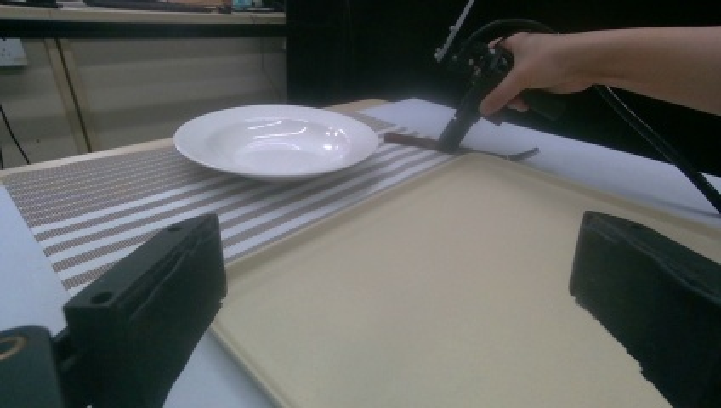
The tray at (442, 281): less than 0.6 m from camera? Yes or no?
yes
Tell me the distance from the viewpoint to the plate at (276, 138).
0.454 m
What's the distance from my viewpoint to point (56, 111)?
1.230 m
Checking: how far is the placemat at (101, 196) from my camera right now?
0.326 m
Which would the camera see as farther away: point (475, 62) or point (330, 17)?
point (330, 17)
